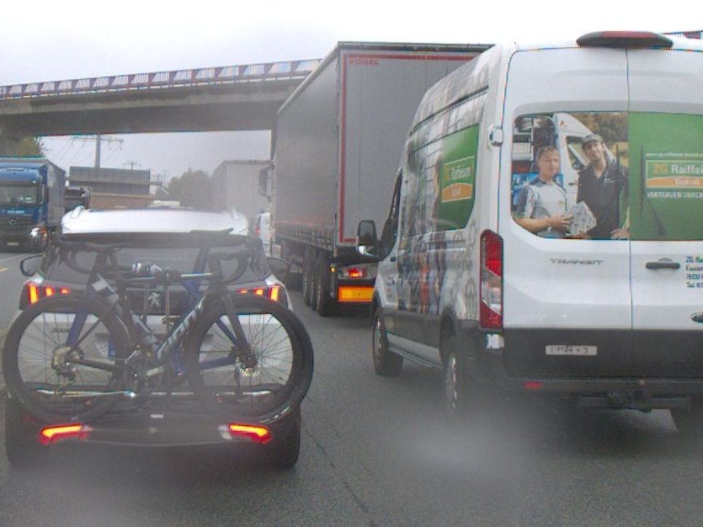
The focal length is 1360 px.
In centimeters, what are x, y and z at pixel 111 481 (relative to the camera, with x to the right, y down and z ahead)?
(-123, 107, 694)

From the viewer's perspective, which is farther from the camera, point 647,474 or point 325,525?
point 647,474

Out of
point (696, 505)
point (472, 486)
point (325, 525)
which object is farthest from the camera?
point (472, 486)

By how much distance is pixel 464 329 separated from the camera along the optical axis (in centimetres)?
1029

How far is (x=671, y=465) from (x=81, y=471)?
4.02m

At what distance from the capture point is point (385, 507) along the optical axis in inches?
288

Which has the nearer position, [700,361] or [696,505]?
[696,505]

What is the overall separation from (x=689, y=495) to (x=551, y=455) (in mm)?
1219

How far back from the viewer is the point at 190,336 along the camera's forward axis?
7.10 meters

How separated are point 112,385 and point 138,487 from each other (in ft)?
1.81

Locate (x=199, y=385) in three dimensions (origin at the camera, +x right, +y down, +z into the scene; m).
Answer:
(-0.80, 0.62, 7.12)

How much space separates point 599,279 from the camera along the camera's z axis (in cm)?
921

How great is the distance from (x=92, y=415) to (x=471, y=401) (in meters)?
3.36

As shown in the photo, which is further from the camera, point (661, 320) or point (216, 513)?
point (661, 320)

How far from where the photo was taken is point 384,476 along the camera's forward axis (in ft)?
27.3

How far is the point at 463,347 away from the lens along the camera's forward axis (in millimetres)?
9491

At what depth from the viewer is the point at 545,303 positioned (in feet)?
30.1

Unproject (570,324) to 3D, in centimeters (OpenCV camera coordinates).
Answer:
(144, 38, 918)

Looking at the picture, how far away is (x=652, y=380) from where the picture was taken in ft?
30.3

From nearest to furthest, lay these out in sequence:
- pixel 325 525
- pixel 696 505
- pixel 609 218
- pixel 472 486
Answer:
pixel 325 525, pixel 696 505, pixel 472 486, pixel 609 218

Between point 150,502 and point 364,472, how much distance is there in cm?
181

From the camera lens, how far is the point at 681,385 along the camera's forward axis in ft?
30.3

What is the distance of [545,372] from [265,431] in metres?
2.65
